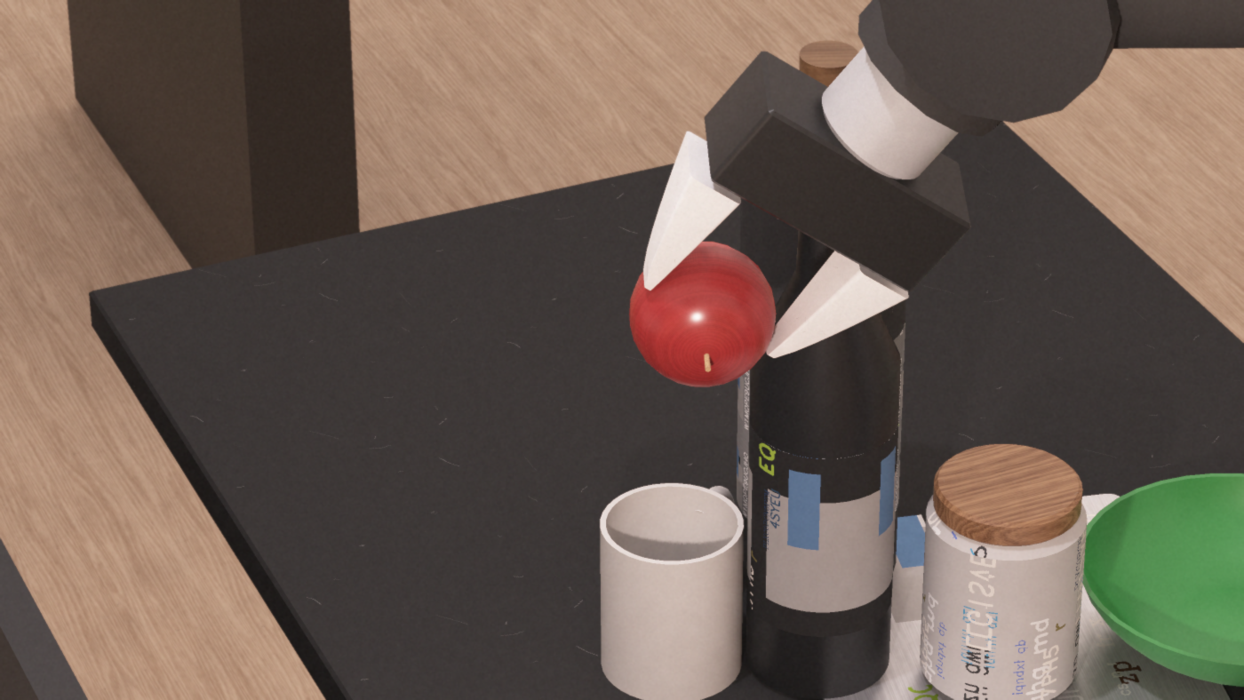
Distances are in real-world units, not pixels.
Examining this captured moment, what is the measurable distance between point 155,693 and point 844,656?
5.113 ft

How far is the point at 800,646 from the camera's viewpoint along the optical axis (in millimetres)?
2078

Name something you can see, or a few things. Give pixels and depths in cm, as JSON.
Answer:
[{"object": "jar", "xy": [1002, 575], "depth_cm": 203.1}]

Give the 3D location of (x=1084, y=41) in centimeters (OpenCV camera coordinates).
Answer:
(19.4, -13.0, 168.4)

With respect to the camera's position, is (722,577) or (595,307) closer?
(722,577)

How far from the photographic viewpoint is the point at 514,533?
222.8cm

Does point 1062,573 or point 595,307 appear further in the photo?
point 595,307

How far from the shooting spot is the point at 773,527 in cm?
204.8

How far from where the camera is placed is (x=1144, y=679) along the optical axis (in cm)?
210.7

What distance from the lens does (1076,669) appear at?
6.901 ft

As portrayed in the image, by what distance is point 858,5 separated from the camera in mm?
4665

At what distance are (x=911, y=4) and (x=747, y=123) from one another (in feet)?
0.33

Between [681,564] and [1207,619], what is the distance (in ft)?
0.98

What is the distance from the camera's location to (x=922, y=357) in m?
2.38

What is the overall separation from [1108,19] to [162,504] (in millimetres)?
2230

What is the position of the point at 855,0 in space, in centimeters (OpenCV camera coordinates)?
(27.2, -40.7, 467.6)

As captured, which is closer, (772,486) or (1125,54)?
(772,486)

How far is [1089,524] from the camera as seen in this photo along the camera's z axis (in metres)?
2.15
